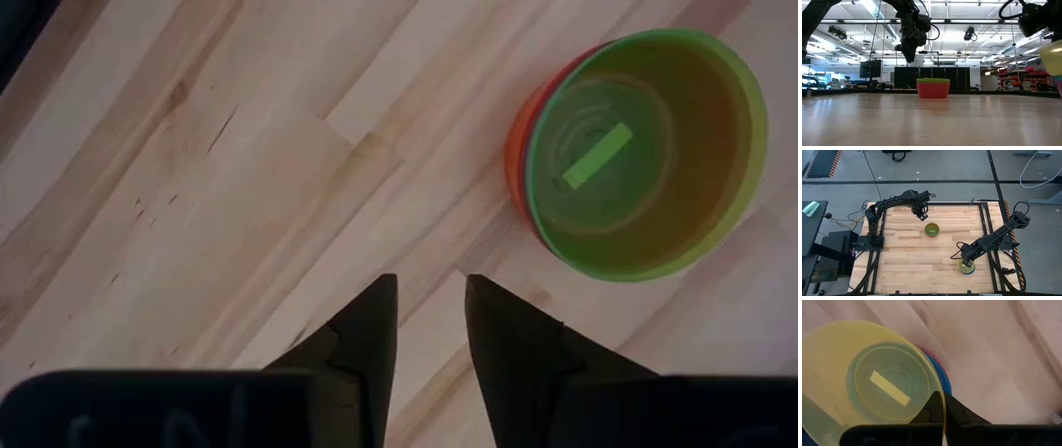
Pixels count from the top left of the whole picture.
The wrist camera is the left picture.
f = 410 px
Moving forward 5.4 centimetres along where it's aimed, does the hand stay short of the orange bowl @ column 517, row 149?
Yes
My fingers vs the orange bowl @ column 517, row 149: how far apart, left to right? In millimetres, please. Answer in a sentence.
Taken left-right from the claw, the orange bowl @ column 517, row 149 is located 46 millimetres right.
